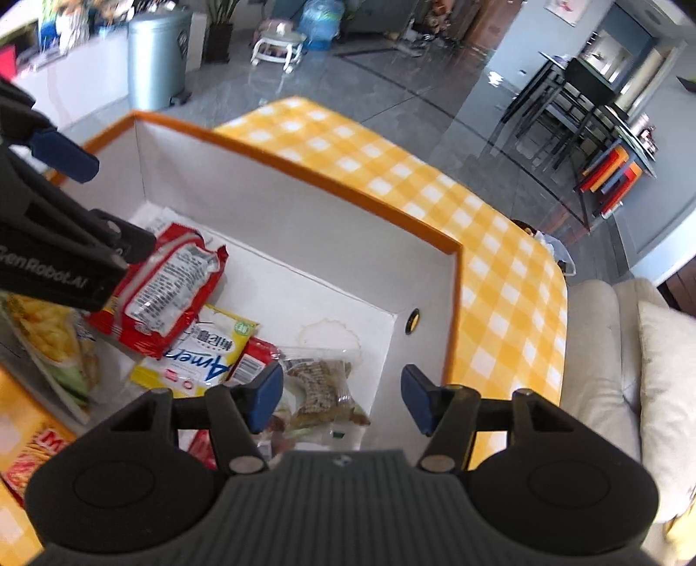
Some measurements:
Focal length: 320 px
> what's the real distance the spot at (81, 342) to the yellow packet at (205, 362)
About 9.0 cm.
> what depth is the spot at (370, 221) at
Its depth is about 22.3 cm.
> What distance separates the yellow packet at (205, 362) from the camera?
20.3 cm, roughly.
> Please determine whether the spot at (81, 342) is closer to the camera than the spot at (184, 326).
Yes
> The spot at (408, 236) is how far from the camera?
About 22.3 cm from the camera.
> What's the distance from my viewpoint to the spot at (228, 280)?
The camera is 27.1 cm from the spot at (228, 280).
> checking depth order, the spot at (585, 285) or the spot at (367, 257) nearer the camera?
The spot at (367, 257) is in front.
